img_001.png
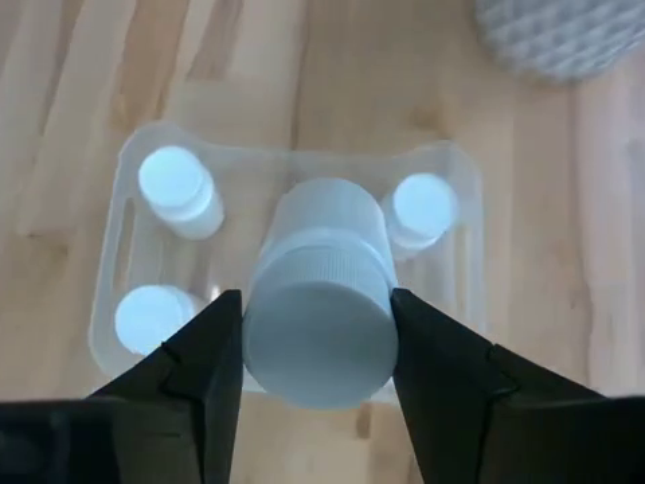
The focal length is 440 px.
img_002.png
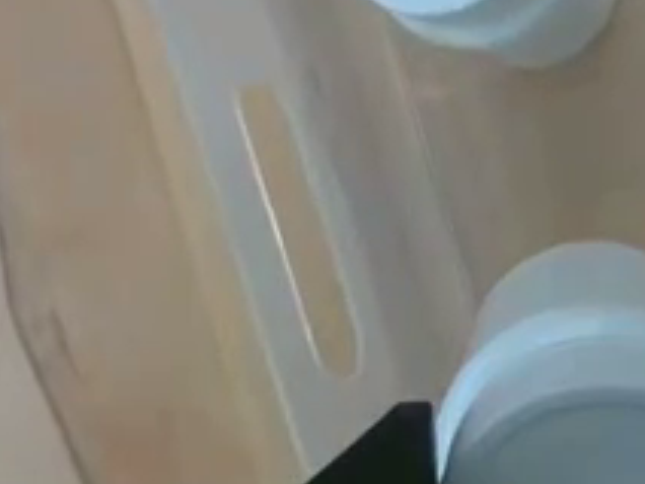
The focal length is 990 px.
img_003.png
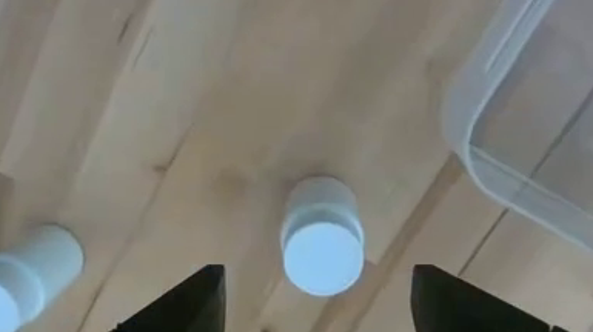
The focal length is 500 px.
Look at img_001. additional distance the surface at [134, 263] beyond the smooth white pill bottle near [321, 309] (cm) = 20.2
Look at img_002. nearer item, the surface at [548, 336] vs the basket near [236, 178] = surface at [548, 336]
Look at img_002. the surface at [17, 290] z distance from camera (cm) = 28.3
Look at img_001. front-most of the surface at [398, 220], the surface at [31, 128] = surface at [398, 220]
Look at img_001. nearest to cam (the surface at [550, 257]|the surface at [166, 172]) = surface at [166, 172]
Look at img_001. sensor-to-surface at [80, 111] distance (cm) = 31.7
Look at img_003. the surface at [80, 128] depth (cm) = 28.2
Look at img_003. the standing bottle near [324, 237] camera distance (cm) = 21.7
